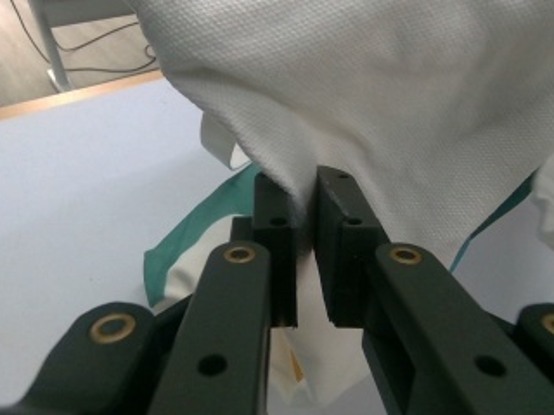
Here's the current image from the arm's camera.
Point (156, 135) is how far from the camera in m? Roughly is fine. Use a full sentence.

The photo places point (156, 135) at a depth of 0.38 metres.

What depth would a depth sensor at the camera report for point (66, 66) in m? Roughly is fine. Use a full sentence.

The scene depth at point (66, 66) is 1.80 metres.

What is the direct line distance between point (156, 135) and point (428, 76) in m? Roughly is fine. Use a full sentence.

Point (156, 135) and point (428, 76) sit about 0.31 metres from each other.

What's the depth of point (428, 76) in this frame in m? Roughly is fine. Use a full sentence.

Point (428, 76) sits 0.12 metres from the camera.

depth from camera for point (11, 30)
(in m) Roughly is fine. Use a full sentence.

The photo places point (11, 30) at a depth of 2.03 metres.

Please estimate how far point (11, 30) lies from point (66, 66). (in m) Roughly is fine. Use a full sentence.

Measured point to point, point (11, 30) and point (66, 66) are 0.57 metres apart.

